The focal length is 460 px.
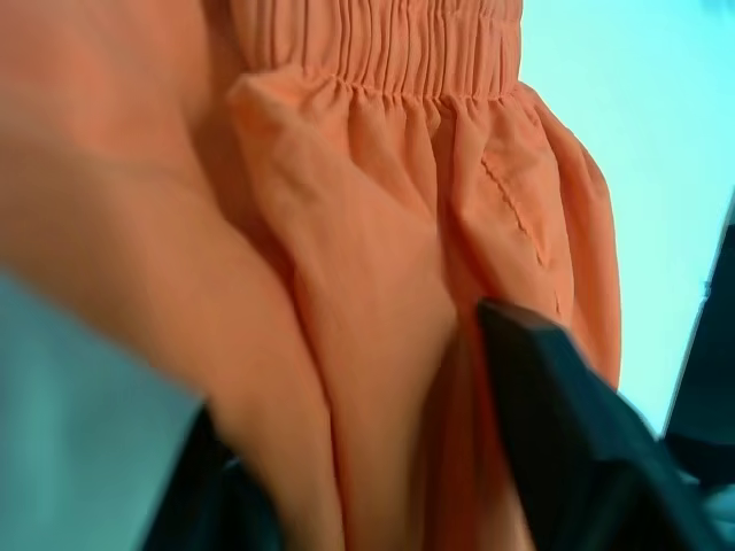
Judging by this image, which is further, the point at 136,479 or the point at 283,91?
the point at 283,91

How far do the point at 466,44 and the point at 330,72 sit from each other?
0.120 feet

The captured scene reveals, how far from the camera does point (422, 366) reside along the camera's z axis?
0.267ft

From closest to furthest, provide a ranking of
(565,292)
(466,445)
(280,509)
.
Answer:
(280,509) < (466,445) < (565,292)

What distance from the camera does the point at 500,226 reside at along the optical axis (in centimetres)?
10.4

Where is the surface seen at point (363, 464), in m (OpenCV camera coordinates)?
(0.000, 0.030, 0.070)

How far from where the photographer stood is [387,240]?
0.082m

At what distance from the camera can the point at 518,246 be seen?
0.103 m

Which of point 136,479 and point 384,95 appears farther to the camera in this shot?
point 384,95

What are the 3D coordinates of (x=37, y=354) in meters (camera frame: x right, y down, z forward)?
(-0.051, 0.012, 0.070)

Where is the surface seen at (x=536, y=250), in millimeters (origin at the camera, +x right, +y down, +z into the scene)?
(43, -6, 110)

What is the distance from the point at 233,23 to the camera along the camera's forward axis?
0.269ft

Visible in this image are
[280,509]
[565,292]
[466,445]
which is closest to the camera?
[280,509]

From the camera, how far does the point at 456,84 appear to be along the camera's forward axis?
4.19 inches

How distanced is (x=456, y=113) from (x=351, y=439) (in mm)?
76

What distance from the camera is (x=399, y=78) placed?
0.320 ft

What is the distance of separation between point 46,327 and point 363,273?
5.2 cm

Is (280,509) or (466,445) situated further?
(466,445)

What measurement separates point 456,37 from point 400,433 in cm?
8.8

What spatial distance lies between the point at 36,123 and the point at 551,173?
0.114 metres

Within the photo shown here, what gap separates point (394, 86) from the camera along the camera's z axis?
0.097 metres

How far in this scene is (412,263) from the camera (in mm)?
86

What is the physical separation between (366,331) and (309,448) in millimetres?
21
